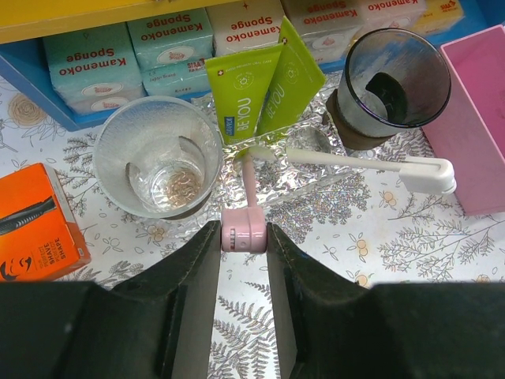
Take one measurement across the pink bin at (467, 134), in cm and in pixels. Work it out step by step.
Physical size ≈ 17.2 cm
Edges: (463, 38), (463, 208)
Size in pixels = 208 - 38 = 170 px
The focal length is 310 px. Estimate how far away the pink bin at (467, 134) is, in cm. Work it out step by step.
Distance from the camera = focal length * physical size / size in pixels = 310 * 17.2 / 170 = 31.4 cm
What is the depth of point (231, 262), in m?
0.303
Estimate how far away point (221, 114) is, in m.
0.223
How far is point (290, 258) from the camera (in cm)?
9.7
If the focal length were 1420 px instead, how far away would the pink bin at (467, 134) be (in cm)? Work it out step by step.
Distance from the camera = focal length * physical size / size in pixels = 1420 * 17.2 / 170 = 143.7 cm
